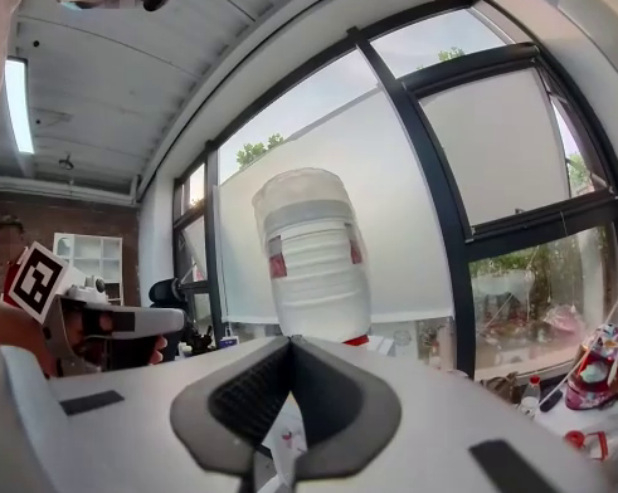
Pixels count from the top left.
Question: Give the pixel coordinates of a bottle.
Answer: x=314, y=253

